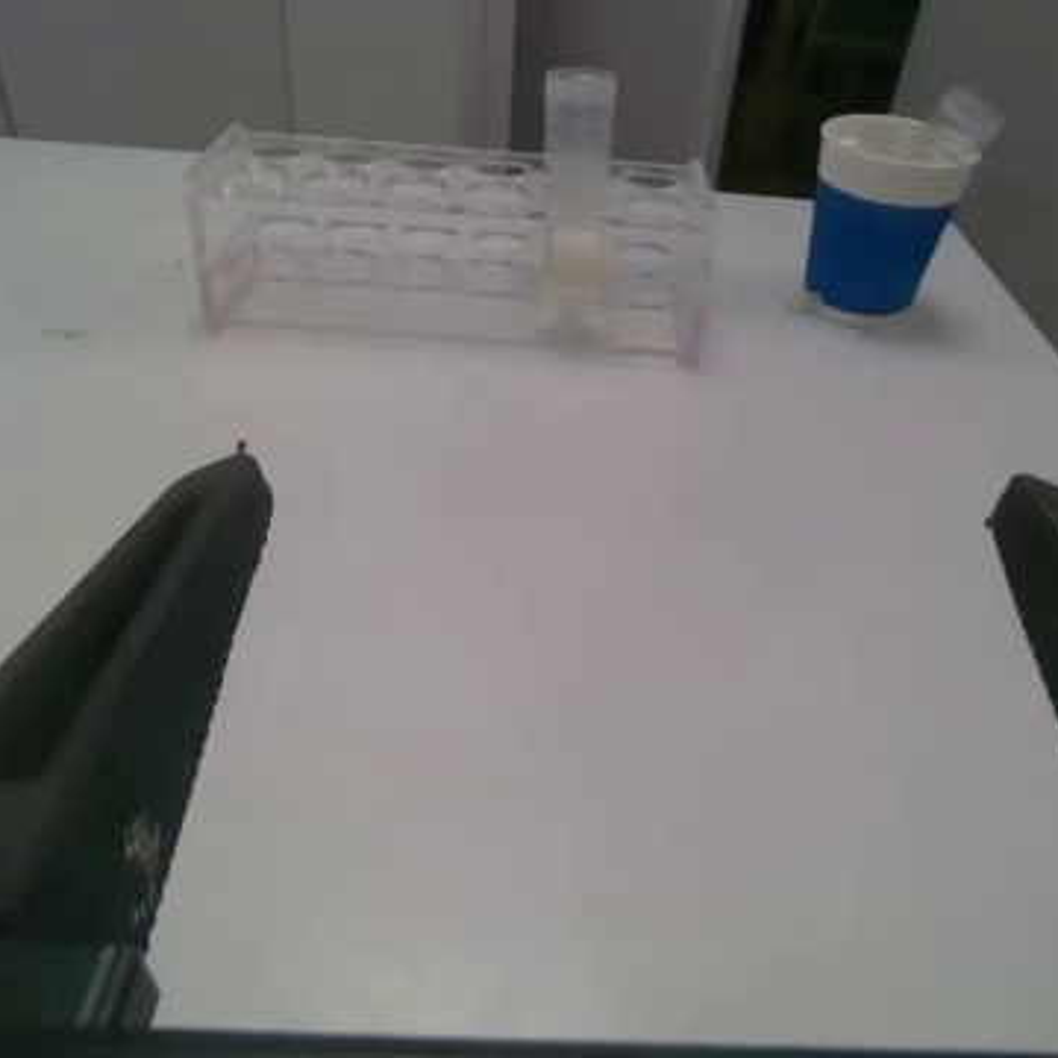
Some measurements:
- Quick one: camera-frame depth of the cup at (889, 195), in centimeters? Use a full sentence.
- Seen from the camera, the cup at (889, 195) lies at a depth of 46 centimeters.
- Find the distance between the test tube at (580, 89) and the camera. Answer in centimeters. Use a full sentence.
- The camera is separated from the test tube at (580, 89) by 40 centimeters.
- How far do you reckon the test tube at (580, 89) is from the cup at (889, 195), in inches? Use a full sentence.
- The test tube at (580, 89) and the cup at (889, 195) are 6 inches apart.
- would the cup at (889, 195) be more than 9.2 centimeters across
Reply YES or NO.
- NO
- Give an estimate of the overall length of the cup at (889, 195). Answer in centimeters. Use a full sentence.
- The real-world length of the cup at (889, 195) comes to approximately 10 centimeters.
